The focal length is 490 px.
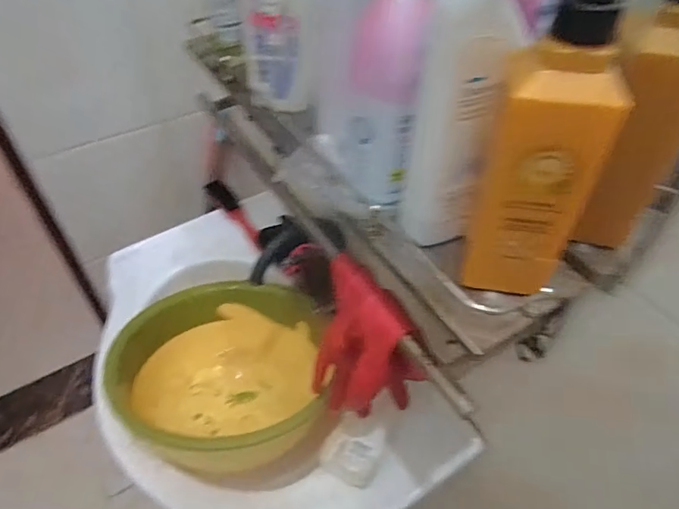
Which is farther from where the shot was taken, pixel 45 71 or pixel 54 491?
pixel 54 491

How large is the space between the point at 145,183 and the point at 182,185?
0.270 ft

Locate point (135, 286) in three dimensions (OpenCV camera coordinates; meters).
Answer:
(-0.349, 0.055, 0.831)

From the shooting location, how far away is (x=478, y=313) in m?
0.36

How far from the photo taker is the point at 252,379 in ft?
2.61

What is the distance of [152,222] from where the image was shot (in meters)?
1.21

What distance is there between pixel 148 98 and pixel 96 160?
0.19m

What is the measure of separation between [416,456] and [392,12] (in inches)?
20.65

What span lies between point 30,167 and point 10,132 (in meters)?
0.09

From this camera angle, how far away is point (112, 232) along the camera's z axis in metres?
1.20

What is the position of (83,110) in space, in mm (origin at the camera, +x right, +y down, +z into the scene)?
(-527, -296, 1001)

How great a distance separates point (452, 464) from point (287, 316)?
343mm

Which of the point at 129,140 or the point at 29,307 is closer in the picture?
the point at 129,140

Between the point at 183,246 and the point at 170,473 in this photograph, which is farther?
the point at 183,246

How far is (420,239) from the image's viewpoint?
405 mm

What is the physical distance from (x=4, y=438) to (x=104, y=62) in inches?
50.12

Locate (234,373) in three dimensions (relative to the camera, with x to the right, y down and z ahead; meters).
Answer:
(-0.173, 0.195, 0.799)

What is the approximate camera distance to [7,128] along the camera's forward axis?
0.95 metres

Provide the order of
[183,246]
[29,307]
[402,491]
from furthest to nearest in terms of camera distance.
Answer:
[29,307]
[183,246]
[402,491]

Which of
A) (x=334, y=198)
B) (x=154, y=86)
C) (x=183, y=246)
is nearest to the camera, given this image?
(x=334, y=198)

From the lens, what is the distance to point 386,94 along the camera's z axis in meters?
0.36

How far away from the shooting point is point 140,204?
1180 mm

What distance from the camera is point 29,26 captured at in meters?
0.85
